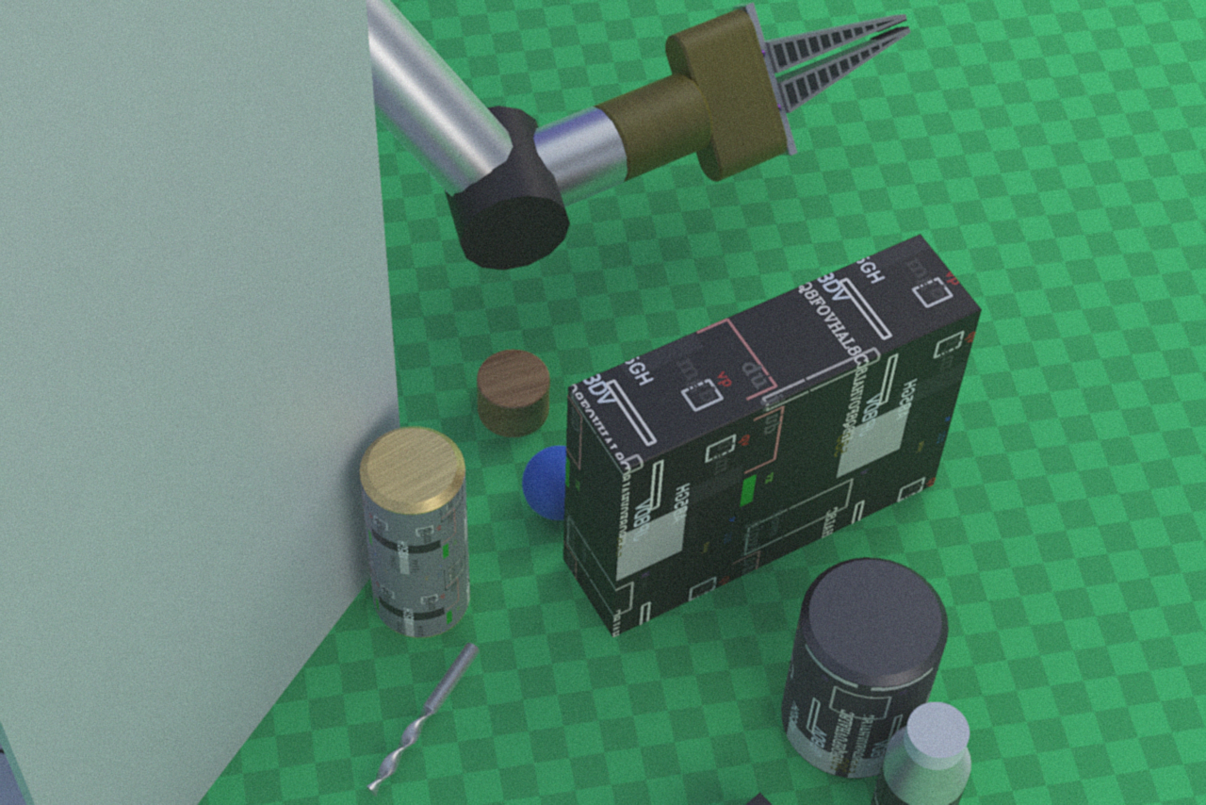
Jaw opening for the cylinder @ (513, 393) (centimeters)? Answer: about 4.1 centimetres
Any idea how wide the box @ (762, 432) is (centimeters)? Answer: about 24.4 centimetres
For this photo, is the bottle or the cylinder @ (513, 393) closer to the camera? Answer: the bottle
